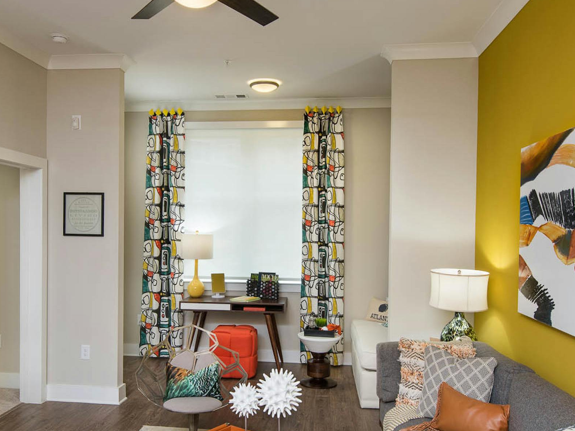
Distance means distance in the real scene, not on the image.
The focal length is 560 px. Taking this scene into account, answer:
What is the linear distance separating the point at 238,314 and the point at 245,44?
2841 mm

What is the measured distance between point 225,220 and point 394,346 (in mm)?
2948

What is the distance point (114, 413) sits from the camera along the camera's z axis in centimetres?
405

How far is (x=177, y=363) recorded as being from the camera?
306cm

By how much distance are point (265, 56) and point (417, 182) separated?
1.47 metres

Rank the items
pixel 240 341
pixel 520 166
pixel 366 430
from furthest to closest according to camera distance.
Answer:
pixel 240 341 → pixel 366 430 → pixel 520 166

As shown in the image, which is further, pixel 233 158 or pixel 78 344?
pixel 233 158

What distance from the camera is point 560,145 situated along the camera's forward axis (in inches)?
105

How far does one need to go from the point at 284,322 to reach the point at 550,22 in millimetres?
3817

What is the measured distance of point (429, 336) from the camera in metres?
4.03

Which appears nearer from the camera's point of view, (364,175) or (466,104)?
(466,104)

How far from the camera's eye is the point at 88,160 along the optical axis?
169 inches

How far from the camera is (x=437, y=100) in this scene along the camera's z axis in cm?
402

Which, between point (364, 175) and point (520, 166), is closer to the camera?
point (520, 166)

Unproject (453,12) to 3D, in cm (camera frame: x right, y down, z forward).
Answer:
(98, -121, 342)

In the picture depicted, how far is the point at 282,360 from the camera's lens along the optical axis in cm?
571

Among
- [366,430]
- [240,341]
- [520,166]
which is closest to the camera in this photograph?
[520,166]

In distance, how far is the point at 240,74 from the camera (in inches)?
188

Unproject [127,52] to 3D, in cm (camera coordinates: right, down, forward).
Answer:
(-120, -122, 415)

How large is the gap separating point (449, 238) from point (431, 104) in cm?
95

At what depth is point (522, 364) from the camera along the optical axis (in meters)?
3.11

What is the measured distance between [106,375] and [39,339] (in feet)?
1.89

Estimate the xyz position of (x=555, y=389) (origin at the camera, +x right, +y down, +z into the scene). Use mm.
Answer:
(1134, 742, 2458)
